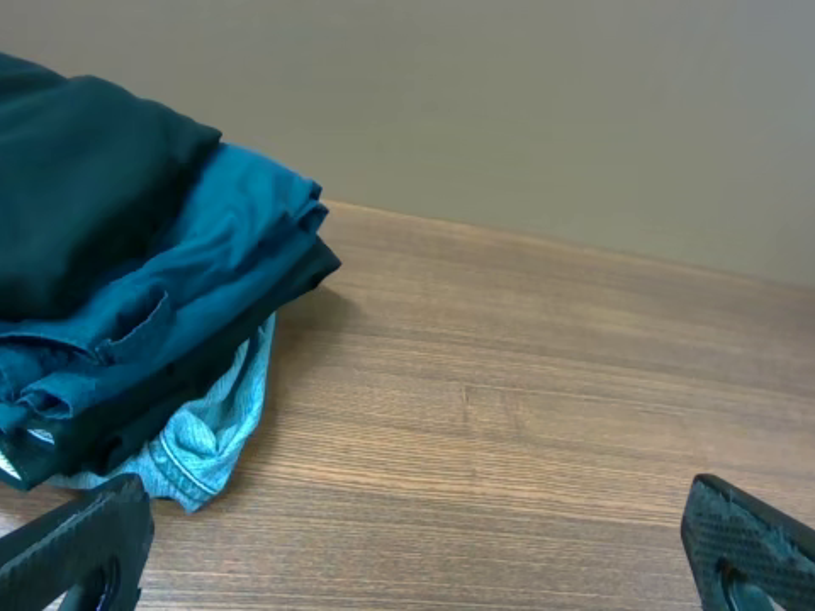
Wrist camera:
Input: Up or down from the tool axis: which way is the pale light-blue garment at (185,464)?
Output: down
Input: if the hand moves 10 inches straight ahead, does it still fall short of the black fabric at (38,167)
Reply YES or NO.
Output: NO
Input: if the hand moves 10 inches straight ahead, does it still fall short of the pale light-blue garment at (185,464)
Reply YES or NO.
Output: NO
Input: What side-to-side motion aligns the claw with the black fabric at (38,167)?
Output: left 18.9 centimetres
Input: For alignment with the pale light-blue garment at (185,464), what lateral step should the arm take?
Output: left 11.0 centimetres
